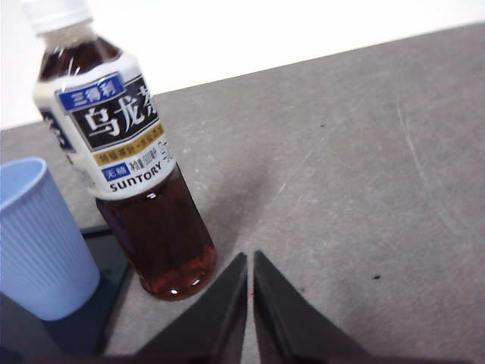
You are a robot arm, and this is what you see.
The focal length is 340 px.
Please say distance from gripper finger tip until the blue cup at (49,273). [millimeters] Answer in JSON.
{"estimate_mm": 196}

